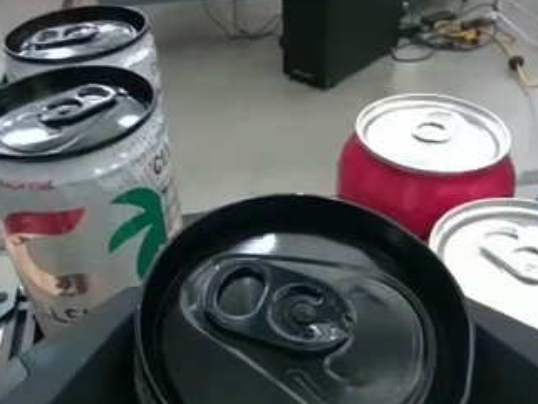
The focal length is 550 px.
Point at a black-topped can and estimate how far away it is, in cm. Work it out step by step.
Position in the image: (93, 34)
Edges: (5, 39), (154, 48)
Size in the image = sqrt((154 - 5)^2 + (48 - 39)^2) = 149 px
Real size: about 5.4 cm
Depth = focal length * real size / size in the image = 550 * 5.4 / 149 = 19.9 cm
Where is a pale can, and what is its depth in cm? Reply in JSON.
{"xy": [71, 161], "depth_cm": 13.7}
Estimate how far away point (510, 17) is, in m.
2.838
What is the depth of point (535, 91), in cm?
224.8
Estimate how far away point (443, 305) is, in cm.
9.6
